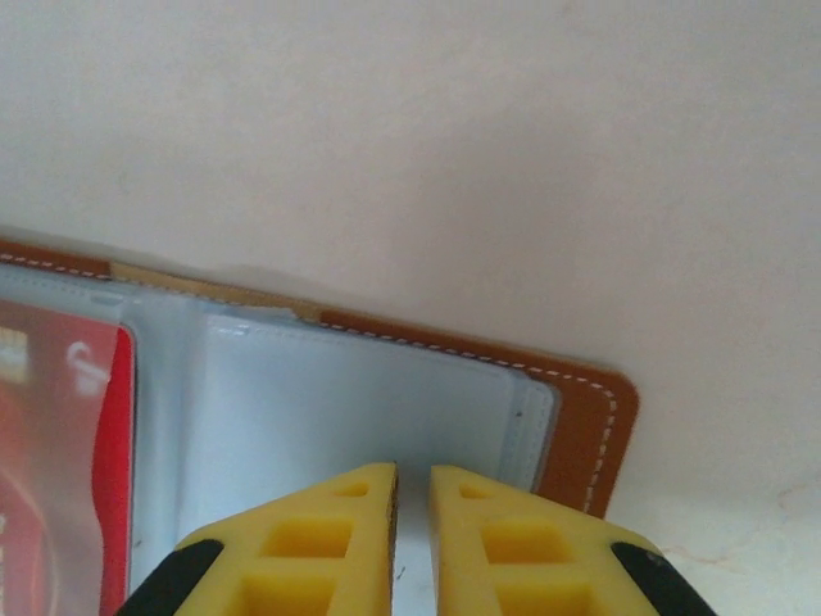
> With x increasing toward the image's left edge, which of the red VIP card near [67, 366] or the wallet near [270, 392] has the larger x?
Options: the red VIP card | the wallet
the red VIP card
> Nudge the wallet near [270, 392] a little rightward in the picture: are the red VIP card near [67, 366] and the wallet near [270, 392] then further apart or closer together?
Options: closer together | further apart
further apart
